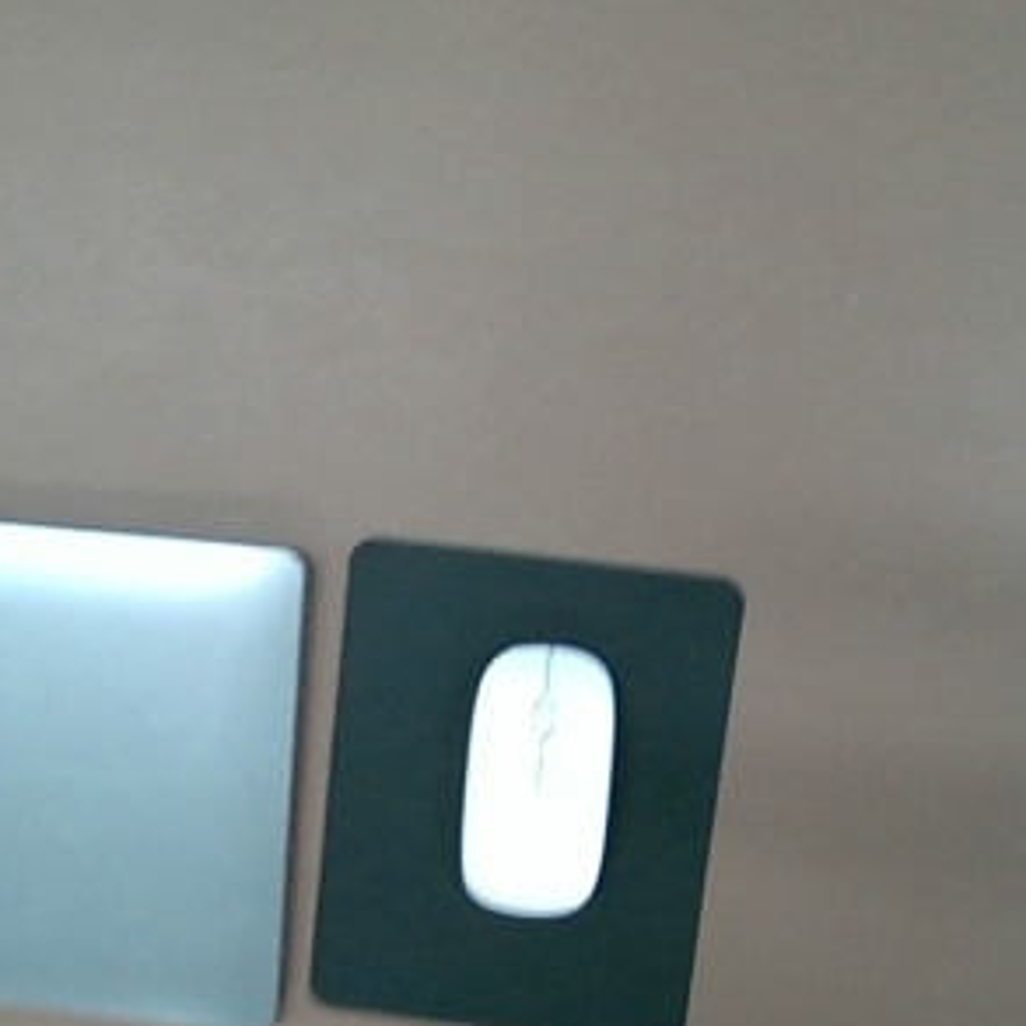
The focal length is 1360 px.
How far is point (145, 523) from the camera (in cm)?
57.0
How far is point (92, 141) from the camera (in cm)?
54.9
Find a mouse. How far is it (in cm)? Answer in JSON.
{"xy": [541, 744], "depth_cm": 55.1}
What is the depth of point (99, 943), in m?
0.591
